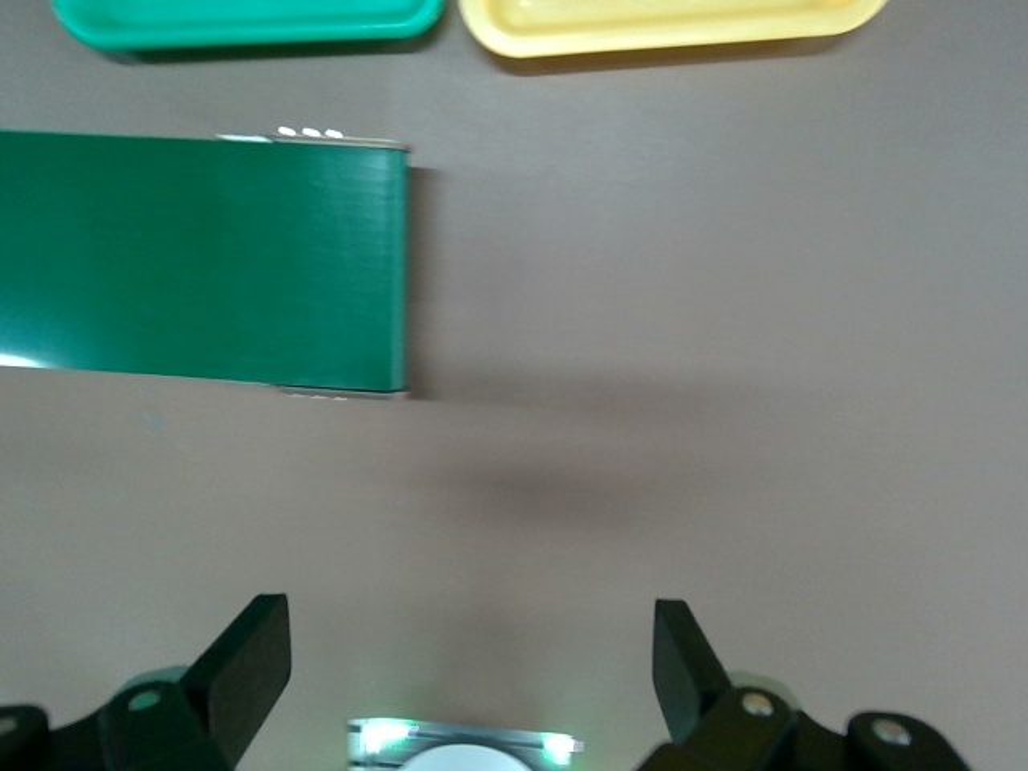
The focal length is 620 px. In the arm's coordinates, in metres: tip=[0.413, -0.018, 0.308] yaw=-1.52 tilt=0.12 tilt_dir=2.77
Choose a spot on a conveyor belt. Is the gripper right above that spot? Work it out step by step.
Conveyor belt: pixel (193, 256)
Going straight down, the gripper lands at: (519, 375)
Offset right in the image ≈ -0.202 m
Offset up in the image ≈ 0.091 m
Image right, in the arm's axes = (cos(yaw), sin(yaw)) = (cos(-1.52), sin(-1.52)) = (0.051, -0.999)
Image up, in the arm's axes = (-sin(yaw), cos(yaw)) = (0.999, 0.051)
Move = offset right × image right + offset up × image up = -0.202 × (0.051, -0.999) + 0.091 × (0.999, 0.051) = (0.081, 0.206) m
Target = tip + move = (0.413, -0.018) + (0.081, 0.206) = (0.494, 0.188) m
Length of the move = √(0.081² + 0.206²) = 0.221 m
Lined up (within 0.02 m)? 0.221 ≥ 0.02, so no
